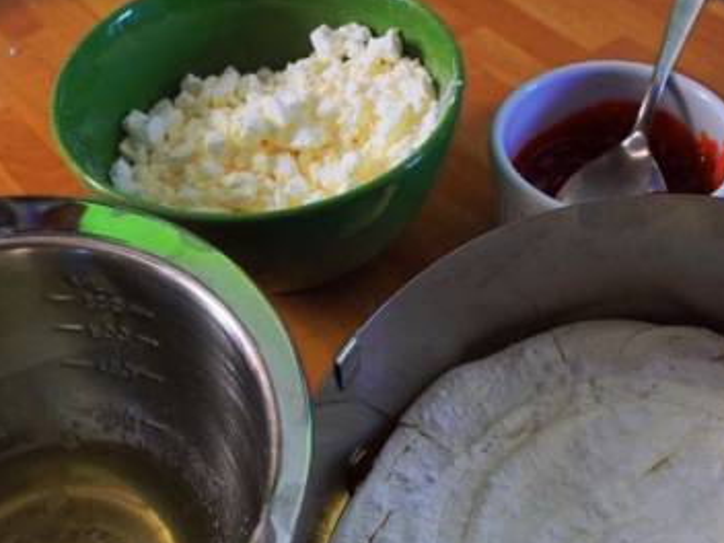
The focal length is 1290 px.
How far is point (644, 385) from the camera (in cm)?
41.4
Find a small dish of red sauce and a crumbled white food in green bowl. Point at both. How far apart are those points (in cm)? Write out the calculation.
Small dish of red sauce: pixel (607, 132), depth ≈ 46.1 cm
Crumbled white food in green bowl: pixel (280, 126), depth ≈ 44.5 cm
Gap in the image plane ≈ 11.6 cm
Depth gap = 46.1 - 44.5 = 1.6 cm
Total distance = √(gap in the image plane² + depth gap²) = √(11.6² + 1.6²) = 11.7 cm
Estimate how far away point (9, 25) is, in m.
0.574
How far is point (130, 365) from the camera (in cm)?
42.1
